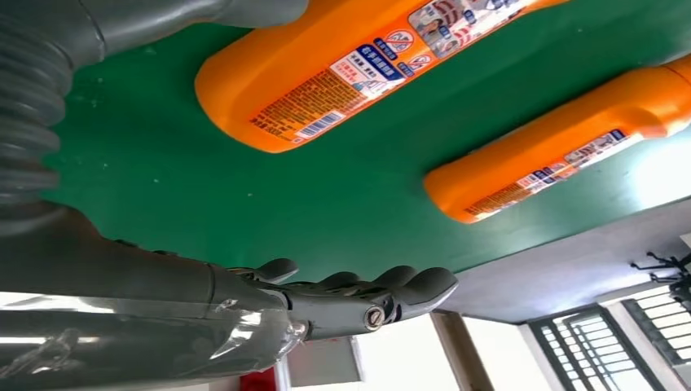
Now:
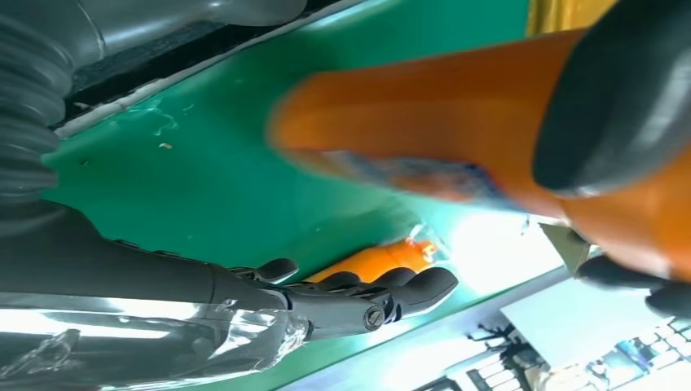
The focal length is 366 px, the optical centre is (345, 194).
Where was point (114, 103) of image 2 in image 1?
out of view
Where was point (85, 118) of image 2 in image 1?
out of view
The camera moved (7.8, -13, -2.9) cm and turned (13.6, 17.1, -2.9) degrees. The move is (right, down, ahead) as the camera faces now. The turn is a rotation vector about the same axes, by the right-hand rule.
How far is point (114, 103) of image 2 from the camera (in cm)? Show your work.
Same point in image 1: out of view, so can't triangulate
Estimated depth ≈ 19.4 cm
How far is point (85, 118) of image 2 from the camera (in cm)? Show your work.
Same point in image 1: out of view, so can't triangulate
Estimated depth ≈ 19.3 cm
